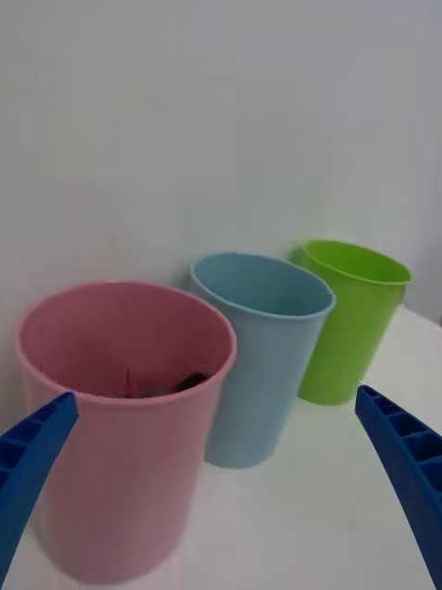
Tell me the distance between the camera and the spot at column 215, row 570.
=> 34.6cm
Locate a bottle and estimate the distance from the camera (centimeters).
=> I can't answer that: there isn't a bottle in the photo.
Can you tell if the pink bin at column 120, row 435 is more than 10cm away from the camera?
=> yes
